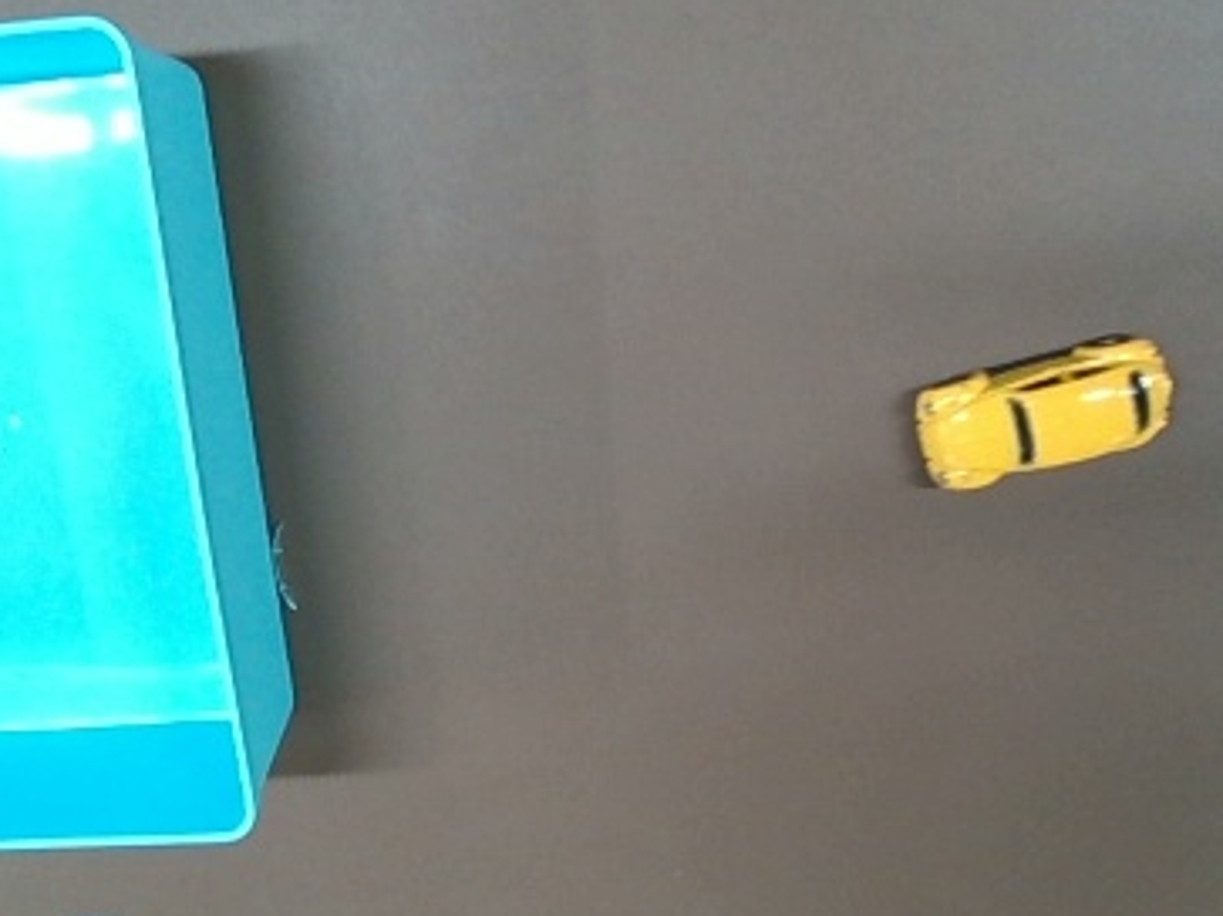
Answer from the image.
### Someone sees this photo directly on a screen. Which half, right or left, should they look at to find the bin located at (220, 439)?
left

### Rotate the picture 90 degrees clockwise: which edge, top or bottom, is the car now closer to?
bottom

